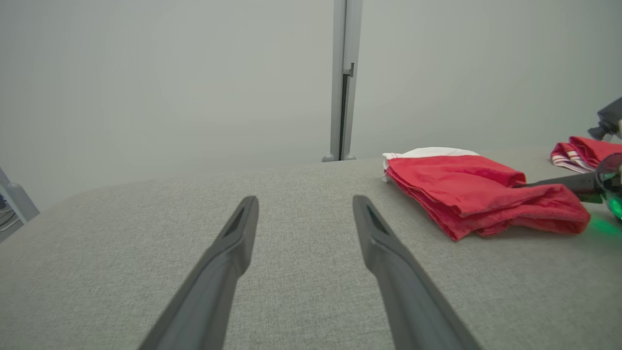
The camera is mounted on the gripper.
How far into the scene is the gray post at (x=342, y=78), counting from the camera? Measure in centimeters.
approximately 66.5 centimeters
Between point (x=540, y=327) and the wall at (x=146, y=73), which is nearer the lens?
point (x=540, y=327)
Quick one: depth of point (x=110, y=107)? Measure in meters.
approximately 0.612 meters
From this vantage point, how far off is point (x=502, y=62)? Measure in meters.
approximately 0.672 meters
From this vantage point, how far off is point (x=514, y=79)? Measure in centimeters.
approximately 70.2 centimeters
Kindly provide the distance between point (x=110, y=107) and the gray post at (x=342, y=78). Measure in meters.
approximately 0.629 meters
